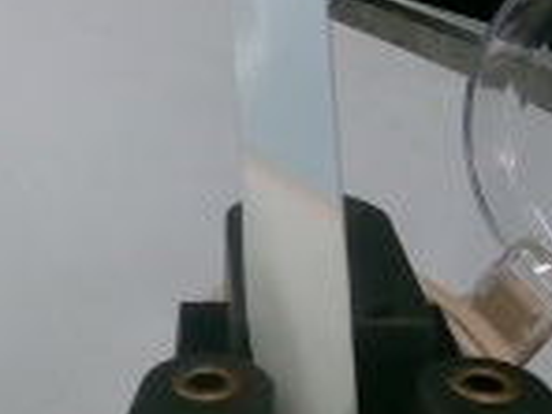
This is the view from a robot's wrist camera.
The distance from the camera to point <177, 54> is 36.3 centimetres.
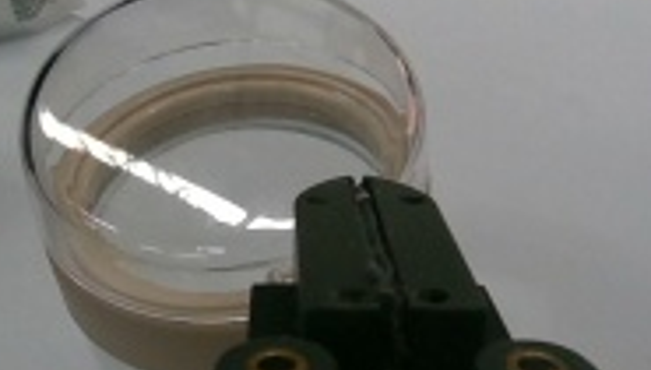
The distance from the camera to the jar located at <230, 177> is 16.6 centimetres.
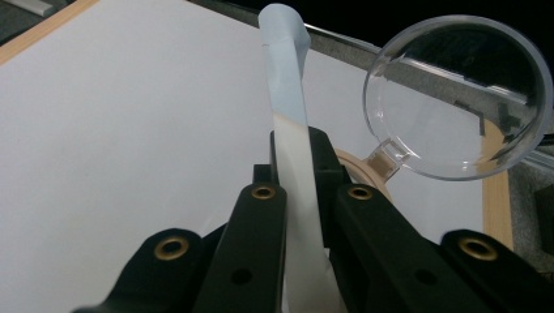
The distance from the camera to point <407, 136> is 16.1 centimetres.
